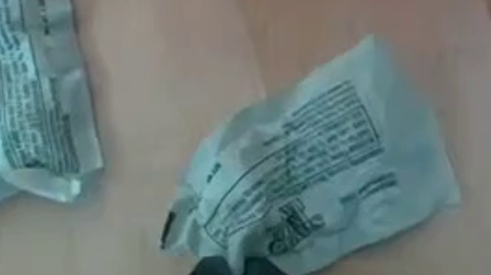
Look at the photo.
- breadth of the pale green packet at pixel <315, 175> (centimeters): 3
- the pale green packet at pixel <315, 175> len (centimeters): 5
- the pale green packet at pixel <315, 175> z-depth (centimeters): 11
